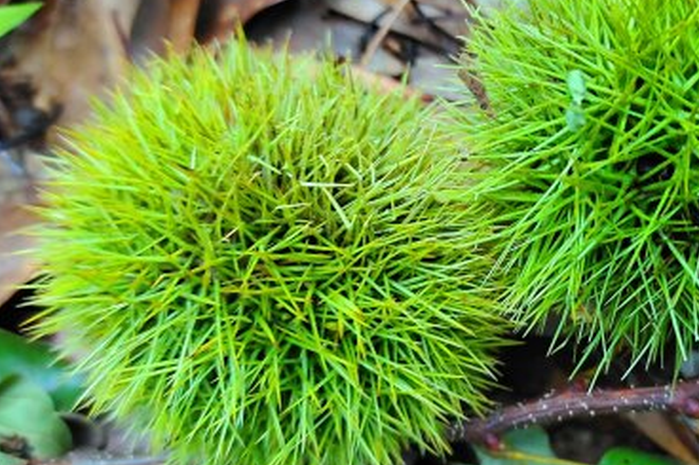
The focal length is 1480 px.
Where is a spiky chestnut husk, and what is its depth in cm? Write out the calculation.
Location: (268, 270)
Edges: (71, 133), (473, 410)
Size in the image = √((473 - 71)² + (410 - 133)²) = 488 px
Physical size ≈ 6.9 cm
Distance = focal length · physical size / size in the image = 1480 · 6.9 / 488 = 20.9 cm
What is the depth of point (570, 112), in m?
0.20
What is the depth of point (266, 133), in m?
0.21
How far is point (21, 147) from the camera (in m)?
0.26
